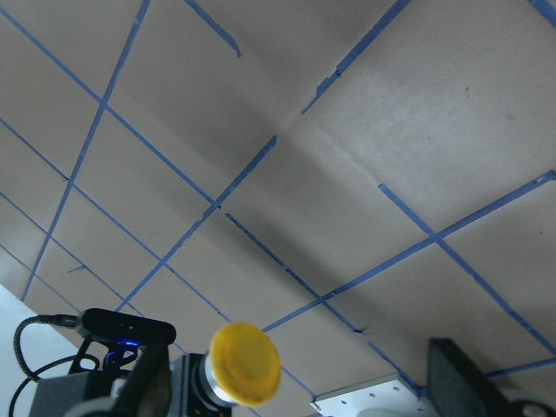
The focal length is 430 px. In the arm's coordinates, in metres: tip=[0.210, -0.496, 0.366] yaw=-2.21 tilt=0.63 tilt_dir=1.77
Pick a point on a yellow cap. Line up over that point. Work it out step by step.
Yellow cap: at (243, 356)
Going straight down, the gripper lands at: (431, 76)
Error right in the picture ≈ -0.055 m
Error up in the picture ≈ -0.094 m
Picture right, in the arm's axes = (cos(yaw), sin(yaw)) = (cos(-2.21), sin(-2.21)) = (-0.597, -0.803)
Picture up, in the arm's axes = (-sin(yaw), cos(yaw)) = (0.803, -0.597)
Move = error right × picture right + error up × picture up = -0.055 × (-0.597, -0.803) + (-0.094) × (0.803, -0.597) = (-0.043, 0.100) m
New position = tip + move = (0.210, -0.496) + (-0.043, 0.100) = (0.167, -0.396) m
Length of the move = √((-0.043)² + 0.100²) = 0.109 m
Lined up before moving (within 0.02 m)? 0.109 ≥ 0.02, so no
